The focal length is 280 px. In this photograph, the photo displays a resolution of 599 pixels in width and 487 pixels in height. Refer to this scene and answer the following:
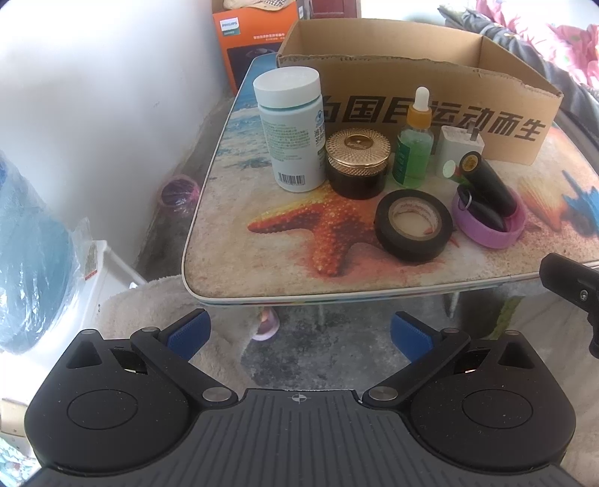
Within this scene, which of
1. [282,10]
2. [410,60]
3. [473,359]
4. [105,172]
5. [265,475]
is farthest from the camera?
[282,10]

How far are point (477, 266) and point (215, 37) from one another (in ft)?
5.282

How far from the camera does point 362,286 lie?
0.658 feet

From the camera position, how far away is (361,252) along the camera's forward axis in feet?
0.710

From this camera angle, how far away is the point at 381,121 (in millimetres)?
244

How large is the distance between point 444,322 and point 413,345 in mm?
615

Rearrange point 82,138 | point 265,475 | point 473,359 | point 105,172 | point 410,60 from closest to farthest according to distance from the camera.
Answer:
point 265,475, point 473,359, point 410,60, point 82,138, point 105,172

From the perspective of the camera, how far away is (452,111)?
21.9 cm

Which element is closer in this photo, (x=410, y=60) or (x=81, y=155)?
(x=410, y=60)

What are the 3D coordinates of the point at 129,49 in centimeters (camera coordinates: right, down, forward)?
(-56.5, -65.2, 62.5)

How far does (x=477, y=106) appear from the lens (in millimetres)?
206

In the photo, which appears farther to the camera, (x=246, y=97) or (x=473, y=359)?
(x=246, y=97)

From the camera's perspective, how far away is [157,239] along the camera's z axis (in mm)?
890

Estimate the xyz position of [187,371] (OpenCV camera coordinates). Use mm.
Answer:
(-31, 34, 67)

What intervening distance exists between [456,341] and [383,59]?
217 mm

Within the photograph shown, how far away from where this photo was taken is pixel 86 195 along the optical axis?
595mm

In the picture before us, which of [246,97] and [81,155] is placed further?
[81,155]

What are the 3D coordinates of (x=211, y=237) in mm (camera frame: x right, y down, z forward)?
(-80, -8, 242)

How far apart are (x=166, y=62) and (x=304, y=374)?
118.0 centimetres

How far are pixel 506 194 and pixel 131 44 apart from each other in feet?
3.484

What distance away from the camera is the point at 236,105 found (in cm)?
37.7

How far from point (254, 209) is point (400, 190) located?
5.17 inches

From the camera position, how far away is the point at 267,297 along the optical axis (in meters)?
0.205
